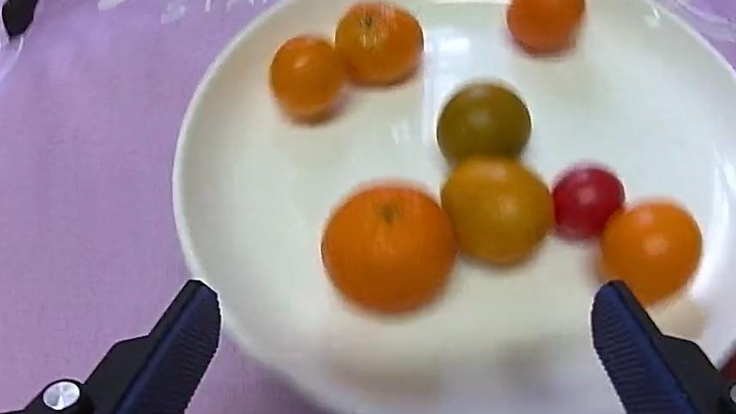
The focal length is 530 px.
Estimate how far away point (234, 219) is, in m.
0.199
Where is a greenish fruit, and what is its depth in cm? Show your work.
Position in the image: (483, 120)
Edges: (437, 127), (530, 116)
Size in pixels = √((530 - 437)² + (127 - 116)²) = 94 px
Physical size ≈ 3.8 cm
Distance from the camera = focal length × physical size / size in pixels = 530 × 3.8 / 94 = 21.4 cm
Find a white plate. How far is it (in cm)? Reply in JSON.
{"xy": [260, 133], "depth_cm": 23.4}
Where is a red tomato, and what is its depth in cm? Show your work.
Position in the image: (585, 200)
Edges: (588, 165), (588, 240)
Size in pixels = 240 - 165 = 75 px
Physical size ≈ 2.8 cm
Distance from the camera = focal length × physical size / size in pixels = 530 × 2.8 / 75 = 19.8 cm
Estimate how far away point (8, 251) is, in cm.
20.5
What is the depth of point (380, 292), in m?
0.161
